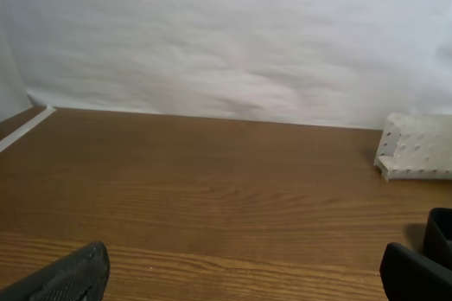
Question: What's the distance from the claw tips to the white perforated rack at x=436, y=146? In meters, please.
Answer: 0.441

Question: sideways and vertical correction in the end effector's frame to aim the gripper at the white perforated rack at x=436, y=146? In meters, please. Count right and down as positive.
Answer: 0.272, 0.101

